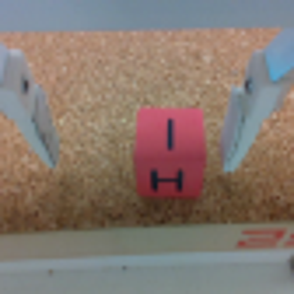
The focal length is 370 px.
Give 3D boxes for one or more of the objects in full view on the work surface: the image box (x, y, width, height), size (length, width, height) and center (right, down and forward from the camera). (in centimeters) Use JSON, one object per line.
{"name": "red letter cube", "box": [133, 108, 73, 88], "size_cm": [3.6, 3.5, 3.6], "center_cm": [1.2, 0.5, 19.8]}

